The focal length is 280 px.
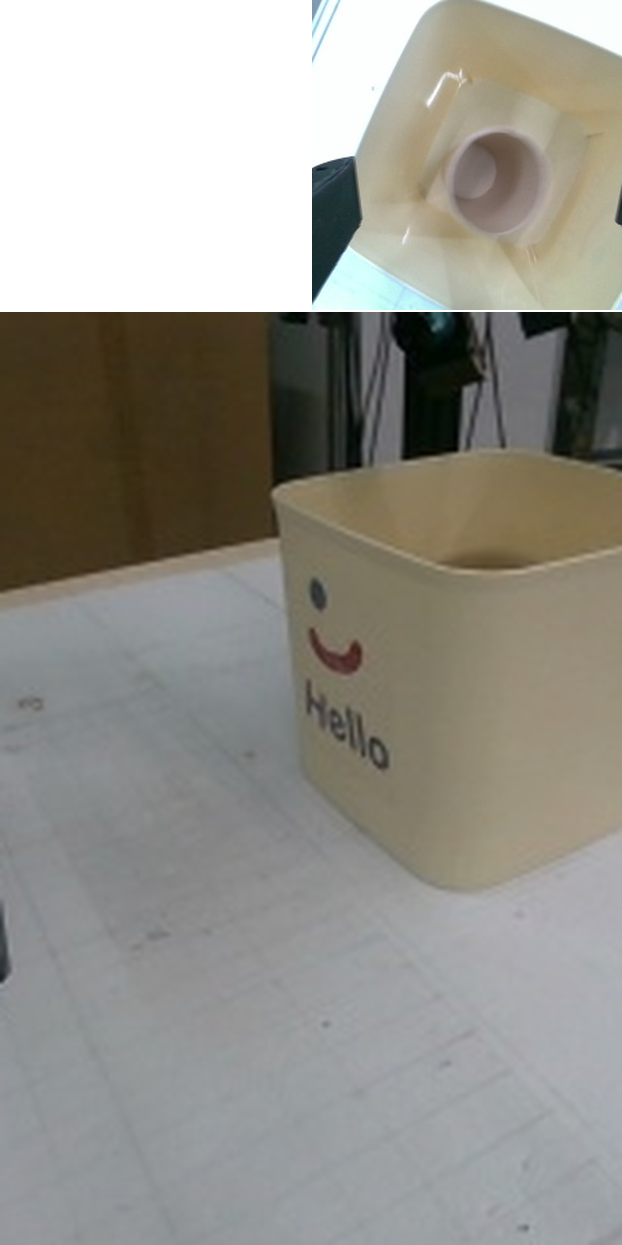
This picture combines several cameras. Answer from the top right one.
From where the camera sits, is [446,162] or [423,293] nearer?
[423,293]

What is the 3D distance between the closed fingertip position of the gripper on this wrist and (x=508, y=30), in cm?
9.7

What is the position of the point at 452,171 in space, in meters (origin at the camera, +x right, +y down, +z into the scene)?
(-0.015, 0.016, 0.281)

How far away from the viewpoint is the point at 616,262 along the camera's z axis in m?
0.156

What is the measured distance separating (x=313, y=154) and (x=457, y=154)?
0.172 m

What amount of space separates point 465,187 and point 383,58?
6.63 inches

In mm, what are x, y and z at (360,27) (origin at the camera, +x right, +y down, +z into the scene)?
(-123, -146, 318)

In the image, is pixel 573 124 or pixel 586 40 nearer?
pixel 586 40

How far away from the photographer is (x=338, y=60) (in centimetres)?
32.1

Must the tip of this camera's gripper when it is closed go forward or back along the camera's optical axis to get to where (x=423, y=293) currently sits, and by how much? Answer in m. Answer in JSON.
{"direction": "forward", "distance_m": 0.037}

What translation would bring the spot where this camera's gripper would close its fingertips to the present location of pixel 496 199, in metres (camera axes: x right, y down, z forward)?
(0.023, 0.038, 0.175)

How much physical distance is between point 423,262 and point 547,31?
0.511 ft

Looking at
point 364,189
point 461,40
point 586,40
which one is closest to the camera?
point 586,40

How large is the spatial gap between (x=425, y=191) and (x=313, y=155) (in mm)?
142

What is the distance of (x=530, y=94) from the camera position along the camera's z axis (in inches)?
10.87

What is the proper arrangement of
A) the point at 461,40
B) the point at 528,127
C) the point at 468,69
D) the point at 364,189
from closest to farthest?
the point at 364,189
the point at 461,40
the point at 468,69
the point at 528,127

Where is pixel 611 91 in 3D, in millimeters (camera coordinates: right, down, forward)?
(92, -41, 180)

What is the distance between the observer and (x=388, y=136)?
18.0 centimetres

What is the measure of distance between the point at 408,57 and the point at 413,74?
19 mm

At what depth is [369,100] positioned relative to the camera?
312 mm

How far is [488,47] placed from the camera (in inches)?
7.82

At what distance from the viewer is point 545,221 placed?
11.09 inches

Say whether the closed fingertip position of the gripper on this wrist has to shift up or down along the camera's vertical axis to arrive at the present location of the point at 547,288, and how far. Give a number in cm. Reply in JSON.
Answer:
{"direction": "down", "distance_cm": 9.2}

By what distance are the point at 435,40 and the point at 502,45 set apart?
0.151ft

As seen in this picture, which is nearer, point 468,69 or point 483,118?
point 468,69

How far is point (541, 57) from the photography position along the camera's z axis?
0.600 ft

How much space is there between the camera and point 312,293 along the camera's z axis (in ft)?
0.216
